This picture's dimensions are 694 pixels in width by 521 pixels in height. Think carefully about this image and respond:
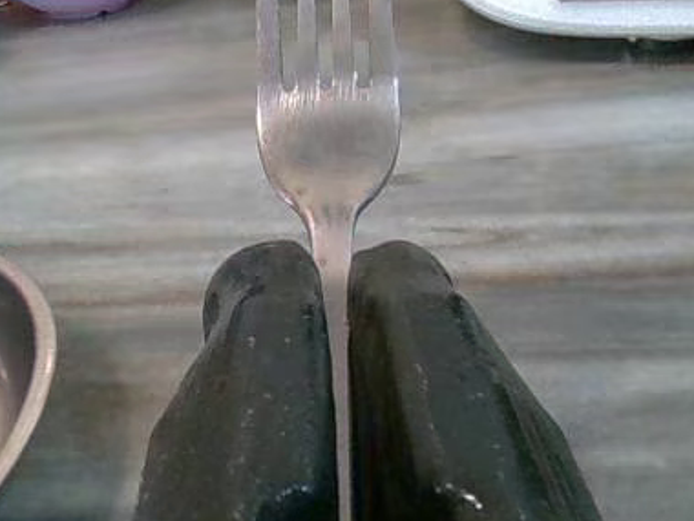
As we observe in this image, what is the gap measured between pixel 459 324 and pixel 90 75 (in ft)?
1.335

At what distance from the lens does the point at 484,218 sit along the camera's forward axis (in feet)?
0.888

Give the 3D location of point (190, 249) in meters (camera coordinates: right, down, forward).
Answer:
(-0.057, -0.004, 0.266)

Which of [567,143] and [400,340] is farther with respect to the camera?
[567,143]

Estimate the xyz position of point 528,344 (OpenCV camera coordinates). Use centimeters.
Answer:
(5.0, 2.3, 21.4)

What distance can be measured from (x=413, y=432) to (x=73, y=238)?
0.794ft

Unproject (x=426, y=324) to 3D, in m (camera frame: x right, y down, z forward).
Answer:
(0.008, 0.006, 0.074)

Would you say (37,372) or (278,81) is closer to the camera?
(278,81)

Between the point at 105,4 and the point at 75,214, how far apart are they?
0.295 meters

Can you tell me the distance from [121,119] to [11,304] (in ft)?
0.656

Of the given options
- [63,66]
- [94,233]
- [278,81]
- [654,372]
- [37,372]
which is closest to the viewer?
[278,81]

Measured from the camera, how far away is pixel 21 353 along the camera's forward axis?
0.614 feet

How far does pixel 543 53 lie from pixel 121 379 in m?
0.288

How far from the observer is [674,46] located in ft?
1.273

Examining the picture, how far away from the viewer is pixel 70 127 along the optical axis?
1.199 feet

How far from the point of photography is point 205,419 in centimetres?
6.3

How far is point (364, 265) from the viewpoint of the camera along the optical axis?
0.304ft

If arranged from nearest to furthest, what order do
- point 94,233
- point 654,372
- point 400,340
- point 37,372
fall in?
point 400,340, point 37,372, point 654,372, point 94,233

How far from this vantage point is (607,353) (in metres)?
0.210

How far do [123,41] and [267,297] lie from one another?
1.480ft

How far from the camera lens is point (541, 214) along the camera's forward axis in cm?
27.1

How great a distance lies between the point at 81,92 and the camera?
406 millimetres

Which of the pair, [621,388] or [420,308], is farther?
[621,388]
